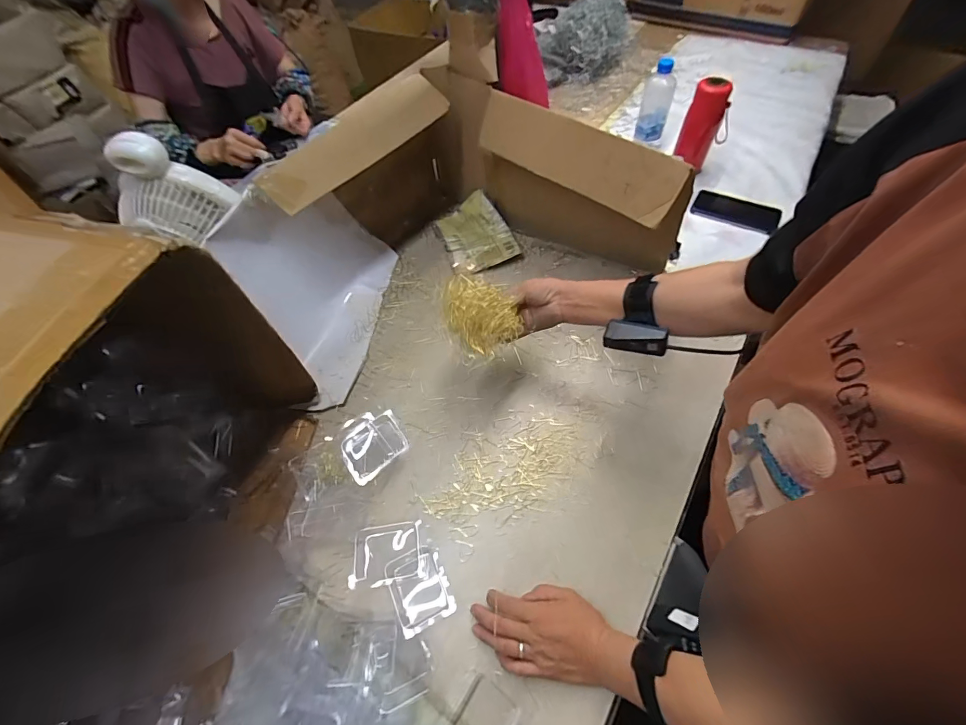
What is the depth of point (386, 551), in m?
0.495
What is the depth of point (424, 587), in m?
0.486
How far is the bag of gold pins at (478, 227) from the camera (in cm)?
83.0
